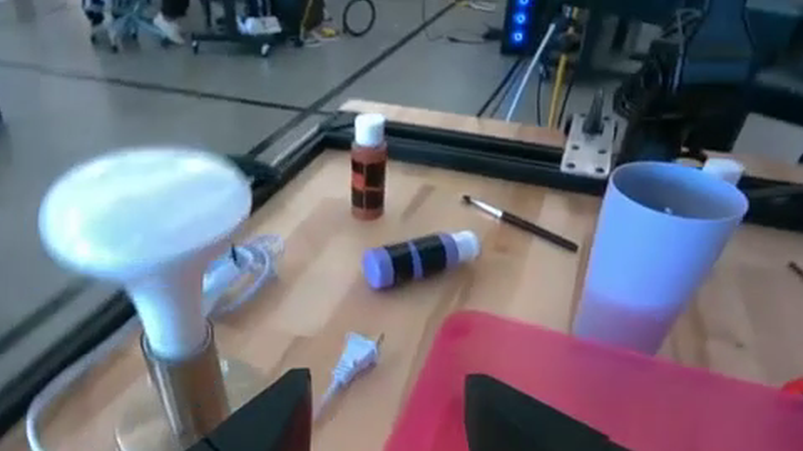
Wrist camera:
If this photo were printed across a two-page spread, which page would the white ball-topped lamp at x=146, y=207 be on, left or right?
left
If a spotlight crossed the photo starting at the left edge, would it light the pink tray at x=767, y=445 before or after lighting the centre?
after
